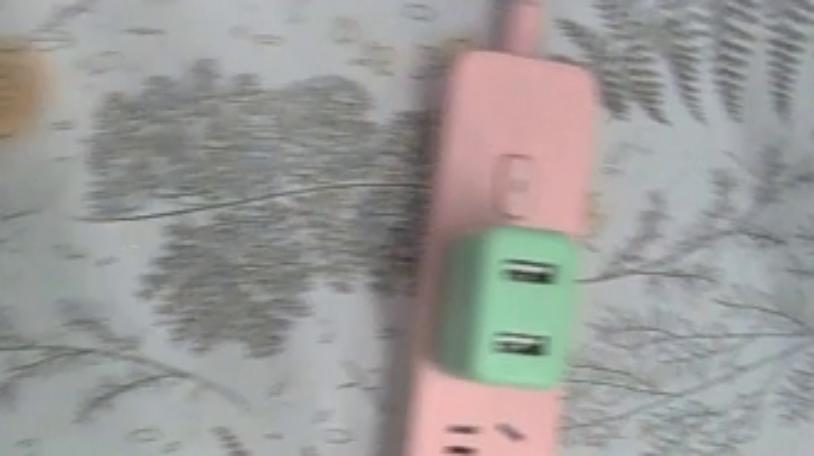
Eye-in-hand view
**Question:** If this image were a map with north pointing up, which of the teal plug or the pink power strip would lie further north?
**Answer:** the pink power strip

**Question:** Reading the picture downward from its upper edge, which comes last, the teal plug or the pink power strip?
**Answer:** the teal plug

